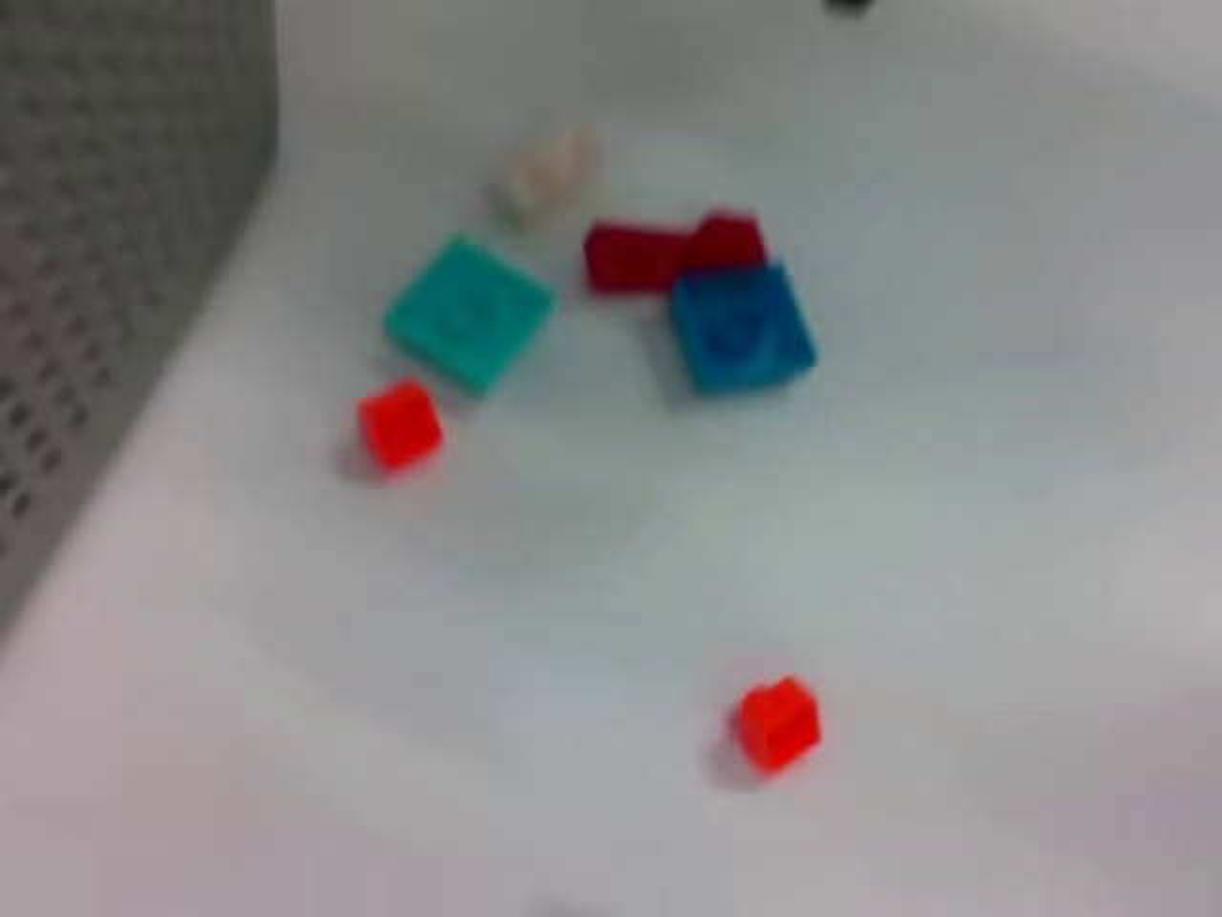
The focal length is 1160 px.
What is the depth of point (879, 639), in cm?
28.7
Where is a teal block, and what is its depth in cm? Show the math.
Location: (464, 314)
Opposite edges: (431, 369), (505, 260)
Size in pixels = √((505 - 431)² + (369 - 260)²) = 132 px
Actual size ≈ 3.5 cm
Depth = focal length × actual size / size in pixels = 1160 × 3.5 / 132 = 30.8 cm
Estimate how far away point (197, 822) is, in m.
0.245
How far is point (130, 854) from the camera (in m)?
0.241
